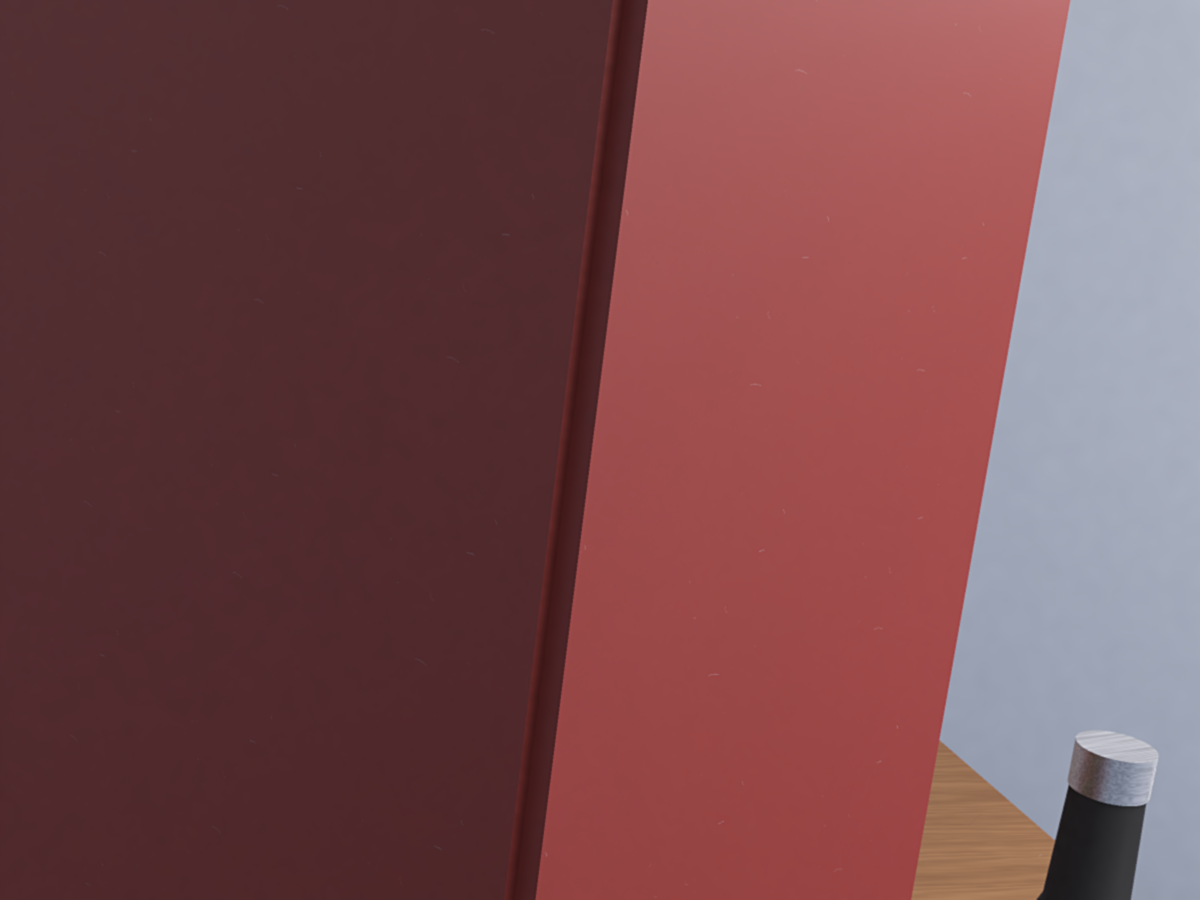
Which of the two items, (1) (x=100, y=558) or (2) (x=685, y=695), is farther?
(1) (x=100, y=558)

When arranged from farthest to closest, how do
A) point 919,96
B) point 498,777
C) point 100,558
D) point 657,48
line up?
point 100,558
point 919,96
point 498,777
point 657,48

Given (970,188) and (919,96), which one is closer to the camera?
(919,96)

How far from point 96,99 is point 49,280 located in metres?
0.058

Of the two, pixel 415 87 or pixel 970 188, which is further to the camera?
pixel 970 188

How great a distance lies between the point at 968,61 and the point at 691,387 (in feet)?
0.413

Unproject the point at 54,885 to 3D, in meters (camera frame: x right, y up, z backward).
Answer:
(-0.170, -0.136, -0.538)

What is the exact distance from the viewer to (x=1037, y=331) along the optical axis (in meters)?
3.191

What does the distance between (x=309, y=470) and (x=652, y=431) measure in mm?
98

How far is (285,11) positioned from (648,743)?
0.657 feet

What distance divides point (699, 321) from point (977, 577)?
3.017 m

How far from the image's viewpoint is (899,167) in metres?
0.436

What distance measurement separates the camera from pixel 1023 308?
320.1 cm

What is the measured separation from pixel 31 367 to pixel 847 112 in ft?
0.857

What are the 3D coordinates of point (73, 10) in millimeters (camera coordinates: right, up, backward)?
(-149, 125, -491)

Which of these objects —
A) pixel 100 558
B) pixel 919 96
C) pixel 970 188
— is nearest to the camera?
pixel 919 96

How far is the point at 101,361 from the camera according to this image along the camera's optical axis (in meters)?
0.496

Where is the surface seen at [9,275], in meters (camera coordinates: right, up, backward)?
(-0.180, 0.053, -0.526)

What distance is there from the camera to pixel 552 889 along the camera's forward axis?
401 mm

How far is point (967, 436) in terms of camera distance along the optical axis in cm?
49.4

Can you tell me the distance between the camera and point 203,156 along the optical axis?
1.491ft

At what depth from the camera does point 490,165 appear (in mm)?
383

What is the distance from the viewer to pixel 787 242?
1.340 feet
